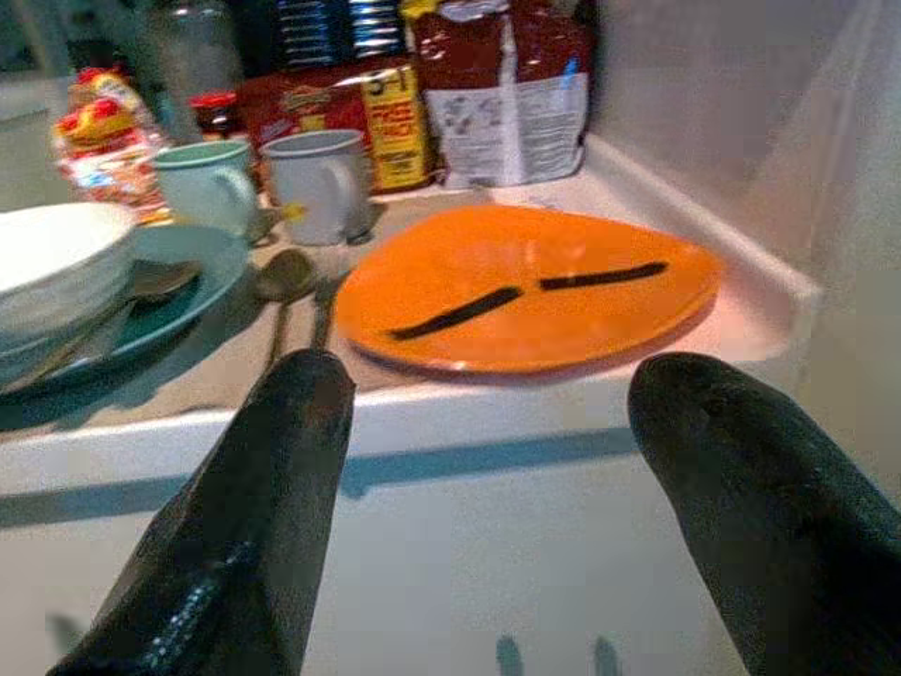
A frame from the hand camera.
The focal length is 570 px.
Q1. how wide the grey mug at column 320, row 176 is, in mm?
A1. 75 mm

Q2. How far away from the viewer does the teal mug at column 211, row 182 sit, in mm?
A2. 436 mm

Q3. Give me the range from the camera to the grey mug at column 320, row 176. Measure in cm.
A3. 42.9 cm

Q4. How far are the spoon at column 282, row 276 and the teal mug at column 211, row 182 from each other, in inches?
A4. 4.4 in

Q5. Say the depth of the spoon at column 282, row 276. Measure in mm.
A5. 389 mm

